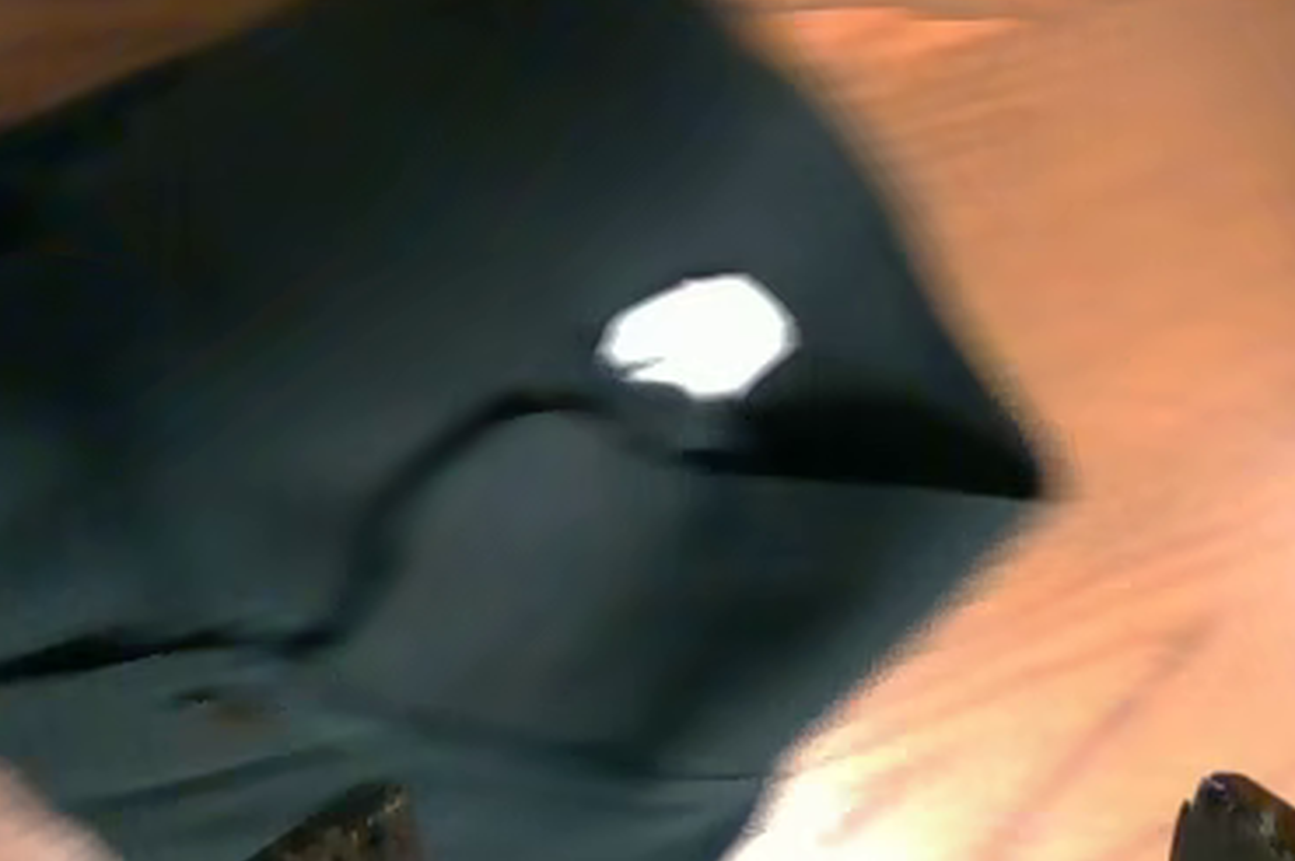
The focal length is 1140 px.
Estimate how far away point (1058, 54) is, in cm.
29.6
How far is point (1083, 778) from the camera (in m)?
0.331
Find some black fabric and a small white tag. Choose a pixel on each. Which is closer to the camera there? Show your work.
Black fabric: pixel (278, 540), depth: about 23.0 cm
Small white tag: pixel (698, 341), depth: about 26.2 cm
Depths: 23.0 < 26.2
Answer: black fabric
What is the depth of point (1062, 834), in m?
0.330
